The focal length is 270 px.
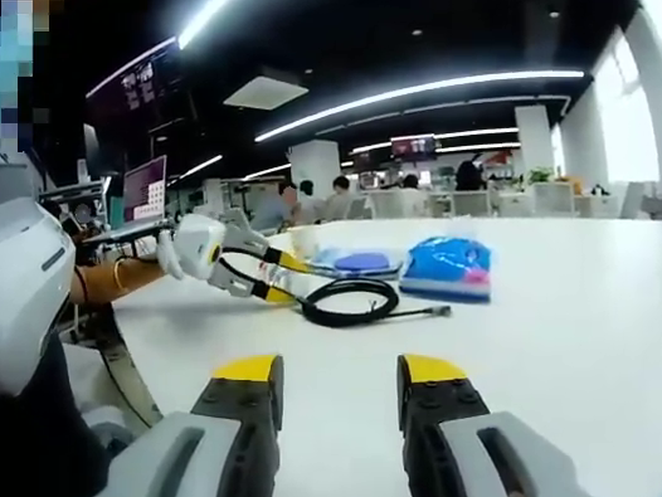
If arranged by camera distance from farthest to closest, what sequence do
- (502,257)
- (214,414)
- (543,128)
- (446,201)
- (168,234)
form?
(543,128) > (446,201) > (502,257) > (168,234) > (214,414)

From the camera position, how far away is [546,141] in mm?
4063

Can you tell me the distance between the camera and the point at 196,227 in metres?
0.288

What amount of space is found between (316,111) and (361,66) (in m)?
1.763

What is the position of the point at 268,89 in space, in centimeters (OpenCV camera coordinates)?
(-100.0, -250.2, 361.5)

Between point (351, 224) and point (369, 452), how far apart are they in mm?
1115

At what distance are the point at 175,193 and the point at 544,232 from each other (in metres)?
6.109

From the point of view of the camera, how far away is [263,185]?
199.72 inches

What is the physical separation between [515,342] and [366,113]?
5617mm

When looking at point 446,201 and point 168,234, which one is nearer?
point 168,234

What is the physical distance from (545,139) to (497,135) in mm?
1222

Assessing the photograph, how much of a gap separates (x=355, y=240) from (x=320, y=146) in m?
4.792

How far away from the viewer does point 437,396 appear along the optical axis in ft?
0.235

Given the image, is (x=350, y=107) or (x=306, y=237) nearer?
(x=306, y=237)

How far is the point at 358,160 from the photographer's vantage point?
4697 mm

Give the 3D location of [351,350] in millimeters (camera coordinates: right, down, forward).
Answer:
(20, 99, 247)

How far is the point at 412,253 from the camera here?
1.229ft

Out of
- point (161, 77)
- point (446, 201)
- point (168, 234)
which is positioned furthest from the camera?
point (446, 201)

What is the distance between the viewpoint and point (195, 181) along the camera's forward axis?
5.094 m

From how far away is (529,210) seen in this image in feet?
8.138

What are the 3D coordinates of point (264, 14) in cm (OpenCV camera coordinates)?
(-69.8, -239.3, 189.0)

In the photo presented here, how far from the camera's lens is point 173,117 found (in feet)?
2.701

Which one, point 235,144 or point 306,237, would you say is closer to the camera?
point 306,237
